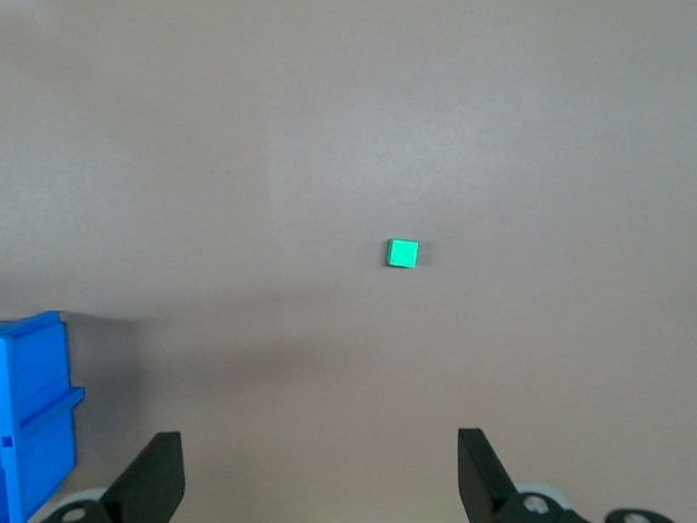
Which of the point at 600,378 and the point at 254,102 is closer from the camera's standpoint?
the point at 254,102

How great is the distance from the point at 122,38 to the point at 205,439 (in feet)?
1.907

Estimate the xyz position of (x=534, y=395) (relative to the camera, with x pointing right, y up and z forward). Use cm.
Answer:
(28.1, -20.3, 69.9)

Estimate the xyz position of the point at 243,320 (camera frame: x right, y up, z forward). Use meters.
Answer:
(-0.153, -0.087, 0.682)

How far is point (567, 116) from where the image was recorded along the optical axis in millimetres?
651

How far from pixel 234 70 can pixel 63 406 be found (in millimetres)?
516

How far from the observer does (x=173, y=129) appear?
0.648 m

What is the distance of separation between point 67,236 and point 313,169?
362 millimetres

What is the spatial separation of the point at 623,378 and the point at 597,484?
175mm

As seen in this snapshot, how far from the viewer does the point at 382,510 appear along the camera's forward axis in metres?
0.717

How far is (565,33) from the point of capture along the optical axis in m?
0.637

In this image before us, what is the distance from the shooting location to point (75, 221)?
66.0 centimetres

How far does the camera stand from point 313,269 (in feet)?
2.214

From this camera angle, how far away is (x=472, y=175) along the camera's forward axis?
661 mm

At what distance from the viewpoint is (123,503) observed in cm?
11.3

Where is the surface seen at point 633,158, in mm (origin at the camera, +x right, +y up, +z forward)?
(406, 146, 659)

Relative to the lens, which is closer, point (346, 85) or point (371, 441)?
point (346, 85)

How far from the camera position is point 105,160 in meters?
0.650

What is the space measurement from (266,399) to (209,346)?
0.116 m

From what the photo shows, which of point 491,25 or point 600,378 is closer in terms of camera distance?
point 491,25

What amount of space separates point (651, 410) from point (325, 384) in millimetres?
501
